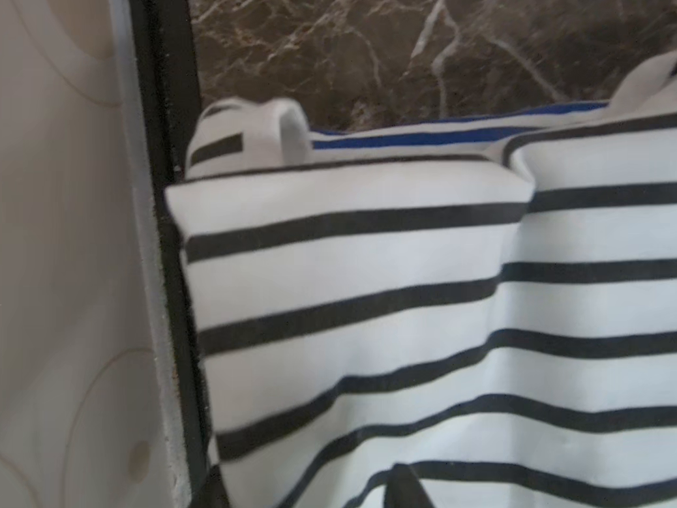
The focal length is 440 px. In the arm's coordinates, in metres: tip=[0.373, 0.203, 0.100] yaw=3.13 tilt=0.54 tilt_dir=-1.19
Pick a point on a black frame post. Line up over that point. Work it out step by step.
Black frame post: pixel (156, 119)
Spot straight below the gripper: (357, 373)
Offset right in the image ≈ -0.116 m
Offset up in the image ≈ 0.117 m
Image right, in the arm's axes = (cos(yaw), sin(yaw)) = (cos(3.13), sin(3.13)) = (-1.000, 0.012)
Image up, in the arm's axes = (-sin(yaw), cos(yaw)) = (-0.012, -1.000)
Move = offset right * image right + offset up * image up = -0.116 * (-1.000, 0.012) + 0.117 * (-0.012, -1.000) = (0.115, -0.118) m
Target = tip + move = (0.373, 0.203) + (0.115, -0.118) = (0.488, 0.085) m
Distance to move = sqrt(0.115^2 + (-0.118)^2) = 0.165 m
Lined up before moving (within 0.02 m)? 0.165 >= 0.02, so no
